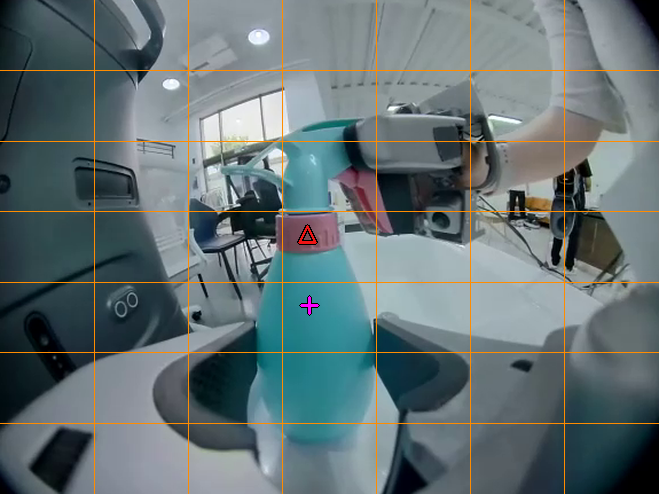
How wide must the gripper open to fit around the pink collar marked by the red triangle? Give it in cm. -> 2.0 centimeters
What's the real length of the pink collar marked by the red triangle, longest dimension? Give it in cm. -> 3.5 centimeters
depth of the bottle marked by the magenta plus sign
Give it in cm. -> 8.6 centimeters
